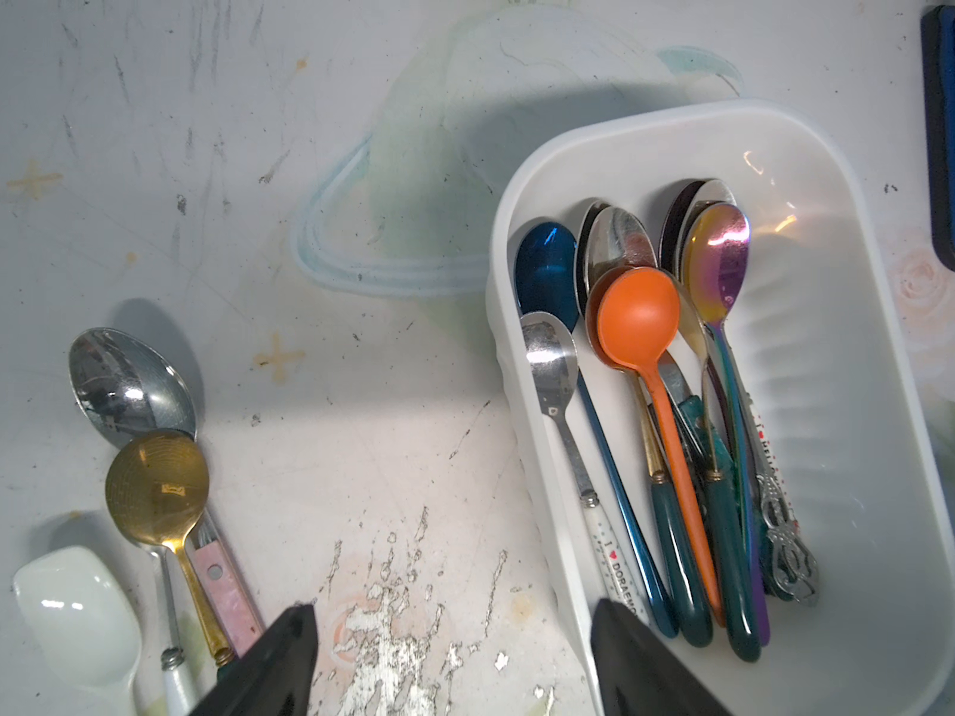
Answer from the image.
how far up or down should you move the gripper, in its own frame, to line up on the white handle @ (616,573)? down: 0.092 m
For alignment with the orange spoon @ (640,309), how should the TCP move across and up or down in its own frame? right: 0.089 m and up: 0.028 m
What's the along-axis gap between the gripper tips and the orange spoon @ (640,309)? 0.125 m
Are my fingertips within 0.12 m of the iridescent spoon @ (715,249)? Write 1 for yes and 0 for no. 0
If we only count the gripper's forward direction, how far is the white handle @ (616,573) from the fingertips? 0.082 m
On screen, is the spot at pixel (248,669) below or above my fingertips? below
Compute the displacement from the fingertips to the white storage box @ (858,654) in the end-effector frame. right: 0.183 m, down: 0.098 m and forward: 0.047 m
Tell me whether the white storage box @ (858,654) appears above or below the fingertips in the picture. below
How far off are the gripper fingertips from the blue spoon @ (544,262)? 0.147 m
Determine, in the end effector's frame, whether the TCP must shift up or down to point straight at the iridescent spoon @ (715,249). up
